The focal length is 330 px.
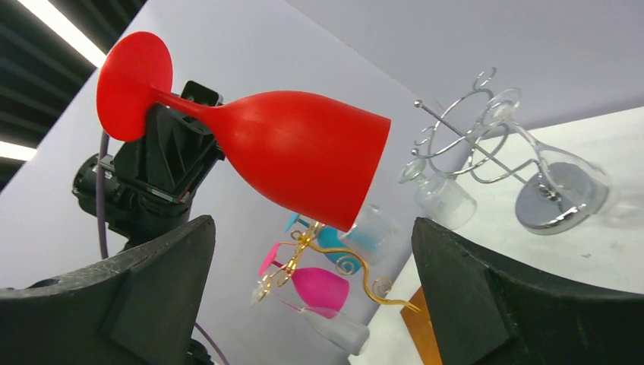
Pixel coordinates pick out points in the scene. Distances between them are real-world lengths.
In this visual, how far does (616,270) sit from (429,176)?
264 mm

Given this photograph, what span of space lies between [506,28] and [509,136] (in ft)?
1.108

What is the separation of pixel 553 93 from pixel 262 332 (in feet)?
2.783

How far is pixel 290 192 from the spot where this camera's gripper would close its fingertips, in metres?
0.039

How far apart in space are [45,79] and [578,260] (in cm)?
255.8

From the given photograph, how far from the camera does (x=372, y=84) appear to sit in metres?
0.910

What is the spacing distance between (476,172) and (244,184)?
604 millimetres

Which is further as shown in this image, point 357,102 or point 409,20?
point 357,102

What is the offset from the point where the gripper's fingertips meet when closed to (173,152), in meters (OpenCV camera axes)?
(-0.118, -0.043, 0.124)

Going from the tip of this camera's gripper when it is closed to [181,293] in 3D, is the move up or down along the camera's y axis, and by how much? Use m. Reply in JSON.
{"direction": "down", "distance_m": 0.020}

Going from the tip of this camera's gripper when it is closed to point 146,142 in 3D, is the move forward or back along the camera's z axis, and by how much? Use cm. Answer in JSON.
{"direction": "forward", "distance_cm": 9.9}

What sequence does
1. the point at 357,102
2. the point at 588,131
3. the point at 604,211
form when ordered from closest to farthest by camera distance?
the point at 604,211 < the point at 588,131 < the point at 357,102

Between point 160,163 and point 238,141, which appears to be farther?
point 160,163

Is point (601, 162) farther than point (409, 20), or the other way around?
point (409, 20)

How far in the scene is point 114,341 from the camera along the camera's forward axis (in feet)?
0.246

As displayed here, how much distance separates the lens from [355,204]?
18.1 cm

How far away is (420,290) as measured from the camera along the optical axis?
732 millimetres

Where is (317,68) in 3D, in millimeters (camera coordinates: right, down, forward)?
(-7, -305, 882)

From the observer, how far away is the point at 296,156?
177 mm

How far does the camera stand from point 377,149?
0.177 m

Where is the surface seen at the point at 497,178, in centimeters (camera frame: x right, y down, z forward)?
(41.3, -0.8, 76.3)

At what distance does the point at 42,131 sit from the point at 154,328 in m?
2.701

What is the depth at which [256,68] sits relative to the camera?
853 millimetres

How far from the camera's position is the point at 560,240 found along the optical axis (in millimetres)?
521

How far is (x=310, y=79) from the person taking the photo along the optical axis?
2.883 feet

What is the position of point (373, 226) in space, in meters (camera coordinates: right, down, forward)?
(0.081, 0.067, 0.498)

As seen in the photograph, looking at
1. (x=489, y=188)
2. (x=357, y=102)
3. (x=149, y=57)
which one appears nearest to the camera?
(x=149, y=57)
